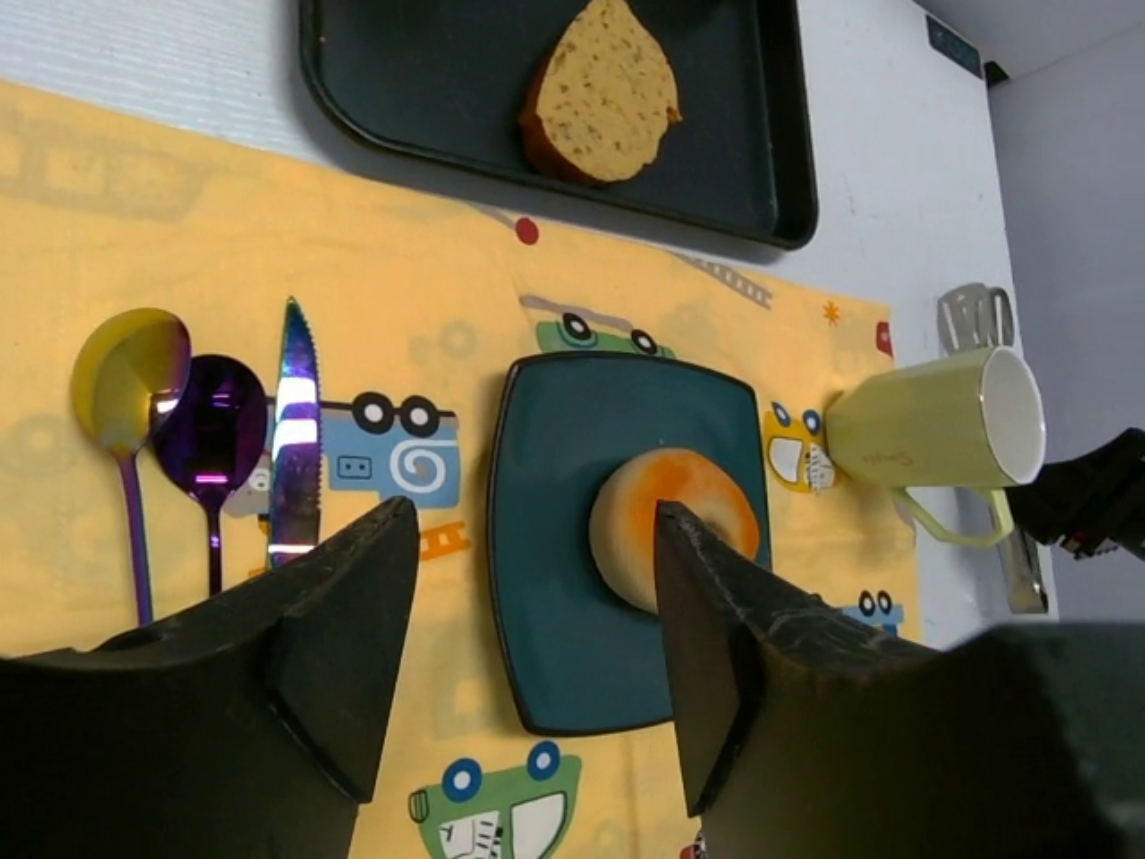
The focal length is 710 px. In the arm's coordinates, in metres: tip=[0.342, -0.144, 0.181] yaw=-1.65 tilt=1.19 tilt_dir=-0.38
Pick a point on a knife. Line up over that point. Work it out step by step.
Knife: at (296, 442)
Spot straight below the gripper: (304, 545)
Offset right in the image ≈ -0.006 m
Offset up in the image ≈ 0.041 m
Image right, in the arm's axes = (cos(yaw), sin(yaw)) = (cos(-1.65), sin(-1.65)) = (-0.079, -0.997)
Image up, in the arm's axes = (-sin(yaw), cos(yaw)) = (0.997, -0.079)
Move = offset right · image right + offset up · image up = -0.006 · (-0.079, -0.997) + 0.041 · (0.997, -0.079) = (0.041, 0.003) m
Goal = tip + move = (0.342, -0.144) + (0.041, 0.003) = (0.383, -0.141) m
Length of the move = √(0.041² + 0.003²) = 0.041 m
Lined up before moving (within 0.02 m)? 0.041 ≥ 0.02, so no
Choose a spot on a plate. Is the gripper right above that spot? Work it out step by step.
Plate: at (582, 412)
Spot straight below the gripper: (304, 545)
Offset right in the image ≈ 0.122 m
Offset up in the image ≈ 0.067 m
Image right, in the arm's axes = (cos(yaw), sin(yaw)) = (cos(-1.65), sin(-1.65)) = (-0.079, -0.997)
Image up, in the arm's axes = (-sin(yaw), cos(yaw)) = (0.997, -0.079)
Move = offset right · image right + offset up · image up = 0.122 · (-0.079, -0.997) + 0.067 · (0.997, -0.079) = (0.057, -0.127) m
Goal = tip + move = (0.342, -0.144) + (0.057, -0.127) = (0.399, -0.271) m
Length of the move = √(0.057² + (-0.127)²) = 0.139 m
Lined up (within 0.02 m)? 0.139 ≥ 0.02, so no
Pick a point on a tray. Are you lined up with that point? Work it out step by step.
Tray: at (426, 79)
Spot straight below the gripper: (304, 545)
Offset right in the image ≈ 0.038 m
Offset up in the image ≈ 0.224 m
Image right, in the arm's axes = (cos(yaw), sin(yaw)) = (cos(-1.65), sin(-1.65)) = (-0.079, -0.997)
Image up, in the arm's axes = (-sin(yaw), cos(yaw)) = (0.997, -0.079)
Move = offset right · image right + offset up · image up = 0.038 · (-0.079, -0.997) + 0.224 · (0.997, -0.079) = (0.220, -0.056) m
Goal = tip + move = (0.342, -0.144) + (0.220, -0.056) = (0.562, -0.200) m
Length of the move = √(0.220² + (-0.056)²) = 0.227 m
Lined up (within 0.02 m)? 0.227 ≥ 0.02, so no
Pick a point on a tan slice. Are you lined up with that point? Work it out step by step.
Tan slice: at (602, 106)
Spot straight below the gripper: (304, 545)
Offset right in the image ≈ 0.128 m
Offset up in the image ≈ 0.234 m
Image right, in the arm's axes = (cos(yaw), sin(yaw)) = (cos(-1.65), sin(-1.65)) = (-0.079, -0.997)
Image up, in the arm's axes = (-sin(yaw), cos(yaw)) = (0.997, -0.079)
Move = offset right · image right + offset up · image up = 0.128 · (-0.079, -0.997) + 0.234 · (0.997, -0.079) = (0.223, -0.146) m
Goal = tip + move = (0.342, -0.144) + (0.223, -0.146) = (0.565, -0.290) m
Length of the move = √(0.223² + (-0.146)²) = 0.267 m
Lined up (within 0.02 m)? 0.267 ≥ 0.02, so no
